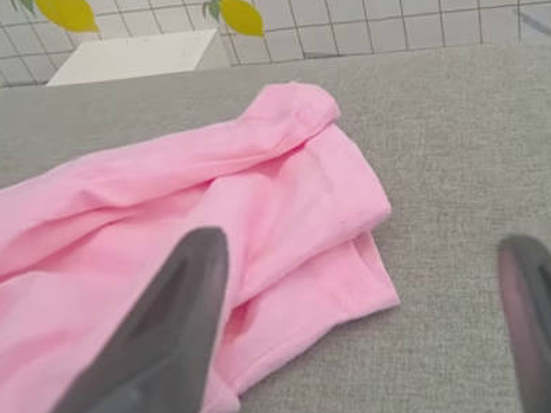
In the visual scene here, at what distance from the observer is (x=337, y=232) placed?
9.52 inches

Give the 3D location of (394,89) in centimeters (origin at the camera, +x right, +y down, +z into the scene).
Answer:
(6.2, -6.0, 34.9)

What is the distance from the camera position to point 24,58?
3.495 ft

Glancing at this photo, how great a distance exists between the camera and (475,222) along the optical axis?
10.06 inches

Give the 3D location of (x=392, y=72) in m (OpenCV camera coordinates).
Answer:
(0.064, -0.073, 0.367)

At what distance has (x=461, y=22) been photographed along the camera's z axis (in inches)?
33.63

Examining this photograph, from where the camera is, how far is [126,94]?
1.367ft

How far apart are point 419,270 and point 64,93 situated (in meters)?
0.286

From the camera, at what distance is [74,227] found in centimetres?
27.4

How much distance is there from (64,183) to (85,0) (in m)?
0.762

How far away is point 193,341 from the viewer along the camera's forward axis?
0.088 metres

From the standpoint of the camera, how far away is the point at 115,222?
27.8cm

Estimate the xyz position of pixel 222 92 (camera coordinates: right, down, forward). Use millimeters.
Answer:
(-29, -65, 391)

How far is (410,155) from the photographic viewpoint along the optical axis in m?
0.298

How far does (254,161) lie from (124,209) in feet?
0.184
